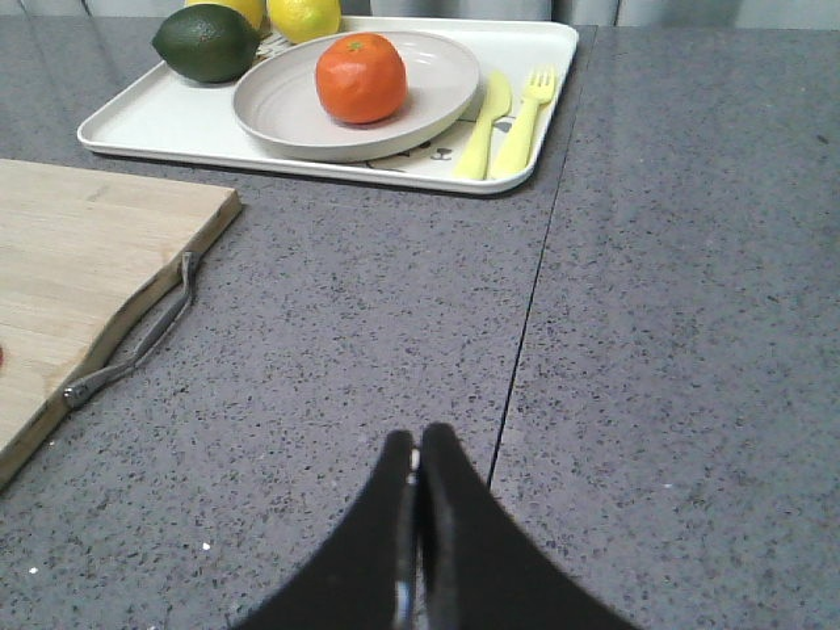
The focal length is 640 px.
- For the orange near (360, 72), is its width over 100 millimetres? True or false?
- false
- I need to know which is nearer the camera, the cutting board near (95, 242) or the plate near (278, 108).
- the cutting board
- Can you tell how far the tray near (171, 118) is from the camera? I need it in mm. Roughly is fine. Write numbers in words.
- five hundred fifty-nine millimetres
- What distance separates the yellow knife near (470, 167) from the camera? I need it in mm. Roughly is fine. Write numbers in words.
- four hundred fifty-six millimetres
